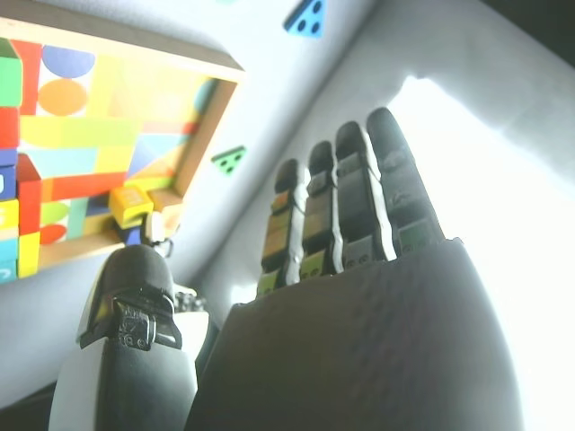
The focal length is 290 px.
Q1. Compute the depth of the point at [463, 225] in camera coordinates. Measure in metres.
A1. ~0.50 metres

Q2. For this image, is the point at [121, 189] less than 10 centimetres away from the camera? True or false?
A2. False

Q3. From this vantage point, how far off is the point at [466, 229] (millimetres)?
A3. ~493 millimetres

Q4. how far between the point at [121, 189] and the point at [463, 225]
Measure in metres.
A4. ~0.49 metres

